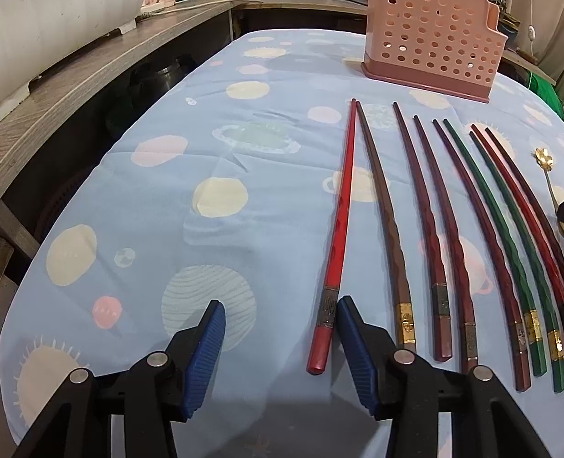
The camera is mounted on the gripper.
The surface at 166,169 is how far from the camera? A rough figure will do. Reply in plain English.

The camera is 190mm from the surface at 166,169.

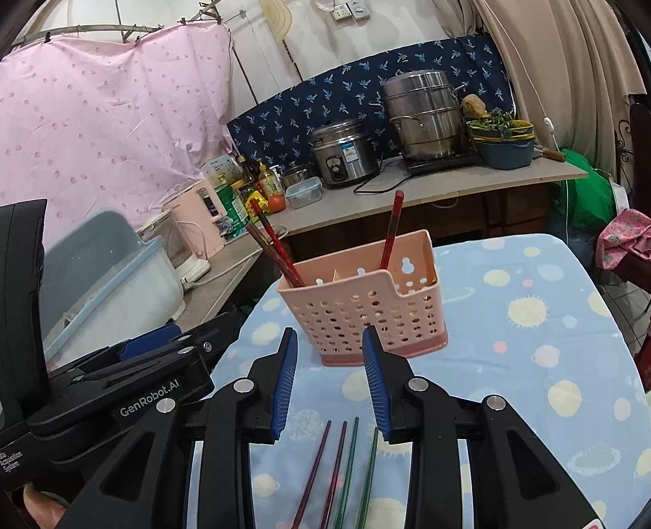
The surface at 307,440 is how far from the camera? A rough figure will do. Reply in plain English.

The camera is 272mm from the surface at 307,440.

